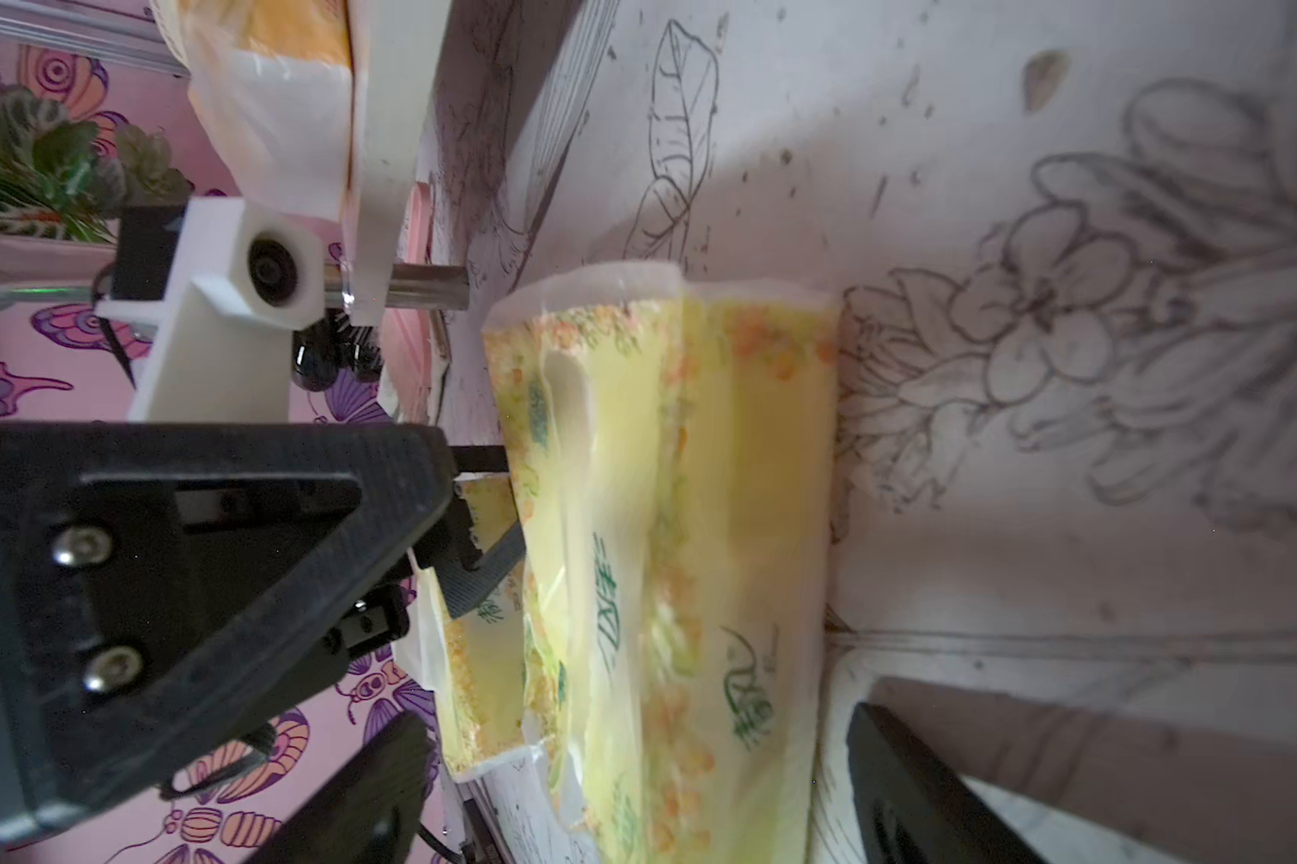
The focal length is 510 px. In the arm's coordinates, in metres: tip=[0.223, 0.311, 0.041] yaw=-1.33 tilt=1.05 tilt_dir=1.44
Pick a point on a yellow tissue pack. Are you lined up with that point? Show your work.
Yellow tissue pack: at (701, 798)
Going straight down, the gripper lands at: (788, 679)
Offset right in the image ≈ 0.007 m (as if seen from straight overhead; perspective puts the point's pixel left of the landing spot)
Offset up in the image ≈ -0.009 m
Image right, in the arm's axes = (cos(yaw), sin(yaw)) = (cos(-1.33), sin(-1.33)) = (0.238, -0.971)
Image up, in the arm's axes = (-sin(yaw), cos(yaw)) = (0.971, 0.238)
Move = offset right · image right + offset up · image up = 0.007 · (0.238, -0.971) + (-0.009) · (0.971, 0.238) = (-0.007, -0.009) m
Goal = tip + move = (0.223, 0.311) + (-0.007, -0.009) = (0.216, 0.302) m
Length of the move = √((-0.007)² + (-0.009)²) = 0.011 m
Lined up (within 0.02 m)? 0.011 < 0.02, so yes
